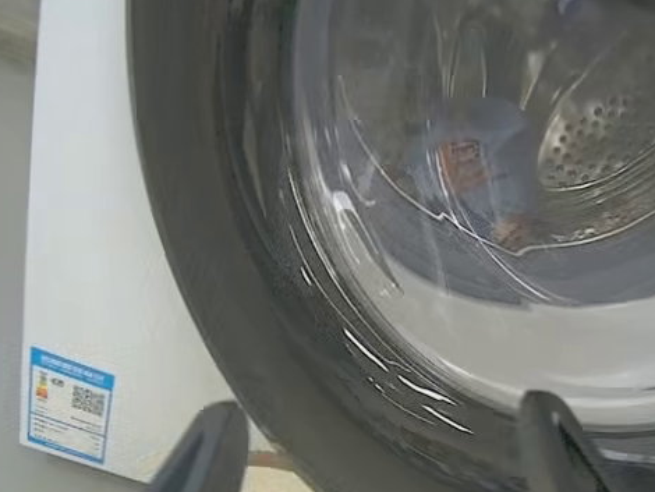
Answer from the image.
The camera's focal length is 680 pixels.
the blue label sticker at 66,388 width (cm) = 7
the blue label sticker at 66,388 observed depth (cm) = 52
